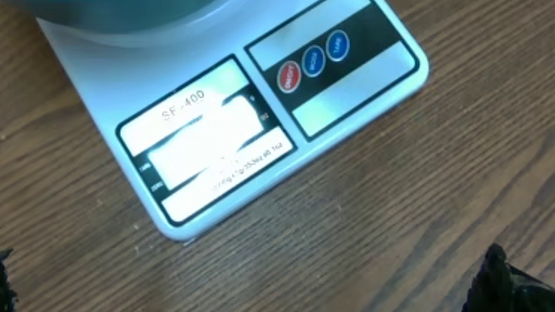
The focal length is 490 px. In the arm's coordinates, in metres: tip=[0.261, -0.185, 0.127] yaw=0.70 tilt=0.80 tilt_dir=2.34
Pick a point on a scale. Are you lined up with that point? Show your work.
Scale: at (215, 141)
Going straight down, the gripper lands at: (265, 285)
Gap right in the image ≈ -0.022 m
Gap up in the image ≈ 0.063 m
Image right, in the arm's axes = (cos(yaw), sin(yaw)) = (cos(0.70), sin(0.70)) = (0.765, 0.644)
Image up, in the arm's axes = (-sin(yaw), cos(yaw)) = (-0.644, 0.765)
Move = gap right × image right + gap up × image up = -0.022 × (0.765, 0.644) + 0.063 × (-0.644, 0.765) = (-0.057, 0.034) m
Target = tip + move = (0.261, -0.185) + (-0.057, 0.034) = (0.204, -0.151) m
Length of the move = √((-0.057)² + 0.034²) = 0.066 m
Lined up (within 0.02 m)? 0.066 ≥ 0.02, so no
